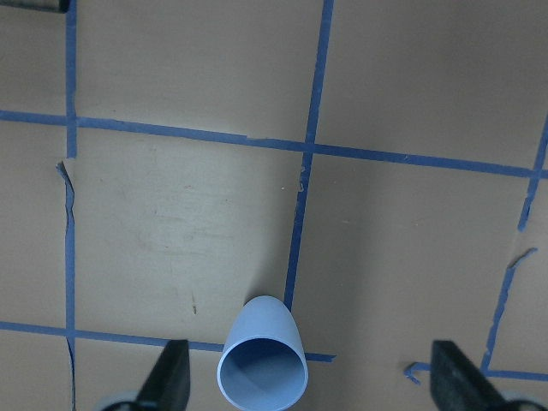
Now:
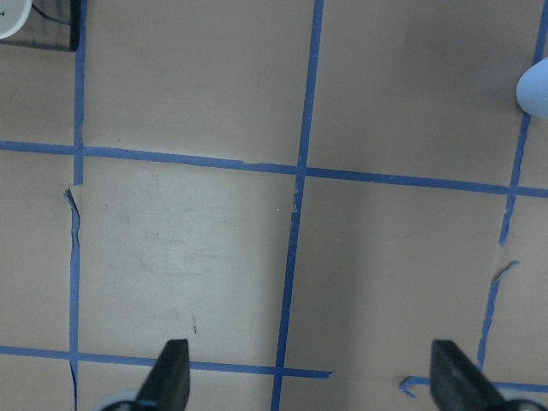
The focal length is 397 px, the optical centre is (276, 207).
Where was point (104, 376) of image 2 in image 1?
[103, 353]
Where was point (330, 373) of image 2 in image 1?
[333, 357]
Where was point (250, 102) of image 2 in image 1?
[255, 71]
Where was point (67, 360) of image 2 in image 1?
[63, 337]
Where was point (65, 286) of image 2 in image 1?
[61, 263]
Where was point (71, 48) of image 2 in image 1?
[61, 9]
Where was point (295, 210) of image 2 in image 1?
[302, 189]
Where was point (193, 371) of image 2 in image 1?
[192, 352]
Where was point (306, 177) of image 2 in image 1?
[315, 155]
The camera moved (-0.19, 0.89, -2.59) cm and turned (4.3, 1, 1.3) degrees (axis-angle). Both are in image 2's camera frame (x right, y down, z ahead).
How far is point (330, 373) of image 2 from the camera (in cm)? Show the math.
In image 1: (333, 357)
Lens distortion: small
Without the rotation = (333, 357) rotated by (-4.3, -1, -1.3) degrees = (331, 390)
Shift in y = 390 - 373 = 17 px
Pixels from centre = 390 - 207 = 183 px
Depth = (focal length * move down - pixels from centre * move ahead) / shift = (397 * 0.89 - 183 * (-2.59)) / 17 = (353.33 - (-473.97)) / 17 = 827.3 / 17 = 48.7 cm
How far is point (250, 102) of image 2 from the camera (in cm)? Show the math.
In image 1: (255, 71)
Lens distortion: small
Without the rotation = (255, 71) rotated by (-4.3, -1, -1.3) degrees = (246, 104)
Shift in x = 246 - 250 = -4 px, too small to triangulate
Depth by eye ~ 42.5 cm
